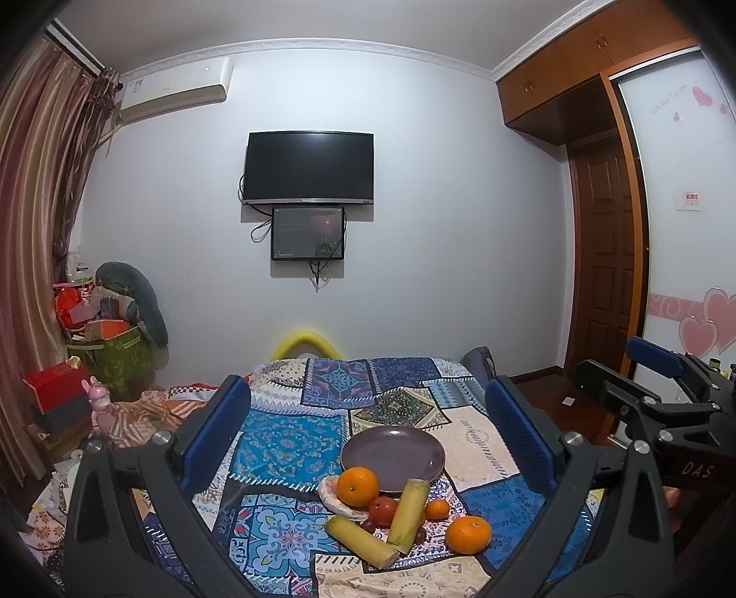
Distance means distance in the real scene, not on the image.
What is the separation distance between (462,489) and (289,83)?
206.5 centimetres

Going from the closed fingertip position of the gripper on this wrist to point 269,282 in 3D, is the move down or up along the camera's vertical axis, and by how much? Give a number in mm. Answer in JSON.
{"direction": "up", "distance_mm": 118}

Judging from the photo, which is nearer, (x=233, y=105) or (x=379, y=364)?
(x=379, y=364)

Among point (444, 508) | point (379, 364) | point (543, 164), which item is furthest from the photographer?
point (543, 164)

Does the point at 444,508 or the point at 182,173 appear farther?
the point at 182,173

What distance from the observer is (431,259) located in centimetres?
169.6

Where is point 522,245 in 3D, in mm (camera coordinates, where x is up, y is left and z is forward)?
(380, -1127, 1840)

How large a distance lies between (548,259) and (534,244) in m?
0.209

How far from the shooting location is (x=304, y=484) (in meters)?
0.403

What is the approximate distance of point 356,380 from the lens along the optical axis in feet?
2.740

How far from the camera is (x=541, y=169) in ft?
5.977

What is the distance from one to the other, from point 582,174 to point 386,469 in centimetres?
247.4

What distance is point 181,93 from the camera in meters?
1.122

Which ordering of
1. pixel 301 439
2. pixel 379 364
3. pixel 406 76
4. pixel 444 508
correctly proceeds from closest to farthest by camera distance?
pixel 444 508
pixel 301 439
pixel 379 364
pixel 406 76

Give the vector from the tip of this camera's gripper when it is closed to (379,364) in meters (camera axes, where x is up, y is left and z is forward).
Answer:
(-0.191, -0.037, 0.802)

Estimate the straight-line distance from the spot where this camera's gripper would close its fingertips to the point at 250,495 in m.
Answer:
0.414

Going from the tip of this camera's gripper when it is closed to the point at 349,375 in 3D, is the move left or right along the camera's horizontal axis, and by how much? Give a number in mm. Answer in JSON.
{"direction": "left", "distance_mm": 58}

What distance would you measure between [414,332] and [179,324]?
1.444 m

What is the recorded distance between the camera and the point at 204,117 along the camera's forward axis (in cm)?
129.1

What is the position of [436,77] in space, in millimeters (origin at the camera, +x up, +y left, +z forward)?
(1599, -494, 1556)

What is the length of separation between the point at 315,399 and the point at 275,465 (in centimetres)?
27.8

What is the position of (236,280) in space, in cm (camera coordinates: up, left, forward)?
(9.5, 74.5, 147.1)

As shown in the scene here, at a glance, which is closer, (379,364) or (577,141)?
(379,364)

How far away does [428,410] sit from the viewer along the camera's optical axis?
68.2 centimetres

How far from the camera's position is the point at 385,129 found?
1.542 m

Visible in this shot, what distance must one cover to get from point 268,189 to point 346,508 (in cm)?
147.0

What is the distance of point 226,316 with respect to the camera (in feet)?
4.847
